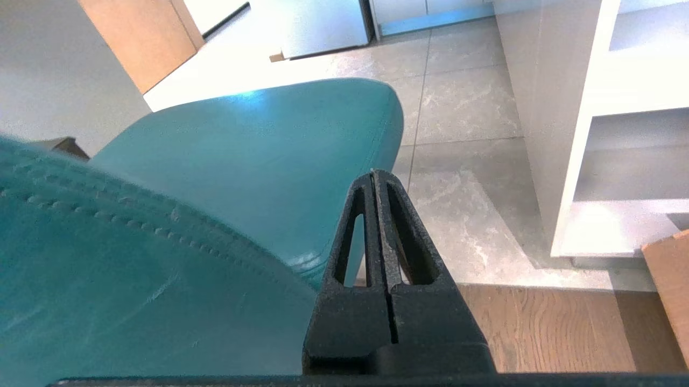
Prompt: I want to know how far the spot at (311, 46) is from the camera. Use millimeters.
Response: 2328 mm.

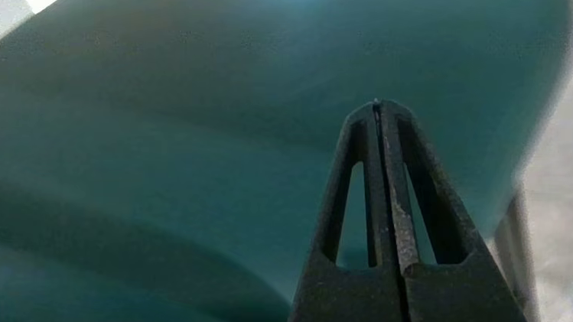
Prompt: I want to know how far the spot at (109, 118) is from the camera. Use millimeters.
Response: 291 mm.

